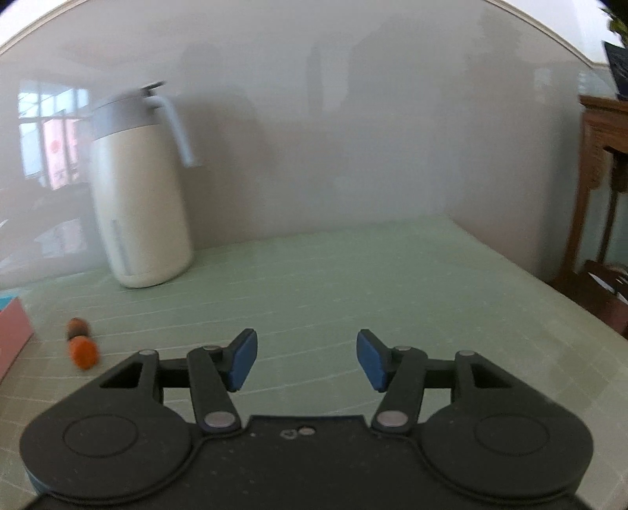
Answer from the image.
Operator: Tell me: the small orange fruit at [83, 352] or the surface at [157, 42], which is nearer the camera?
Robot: small orange fruit at [83, 352]
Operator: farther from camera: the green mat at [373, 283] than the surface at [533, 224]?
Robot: nope
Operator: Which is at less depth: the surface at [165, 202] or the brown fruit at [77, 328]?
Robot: brown fruit at [77, 328]
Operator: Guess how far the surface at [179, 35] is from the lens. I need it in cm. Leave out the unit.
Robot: 31.7
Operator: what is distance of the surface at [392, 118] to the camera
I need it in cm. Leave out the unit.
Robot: 43.8
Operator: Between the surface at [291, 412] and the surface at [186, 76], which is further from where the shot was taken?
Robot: surface at [186, 76]
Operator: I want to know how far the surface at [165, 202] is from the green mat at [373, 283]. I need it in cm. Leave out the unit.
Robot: 27.0
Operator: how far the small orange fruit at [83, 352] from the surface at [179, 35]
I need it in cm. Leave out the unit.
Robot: 45.6
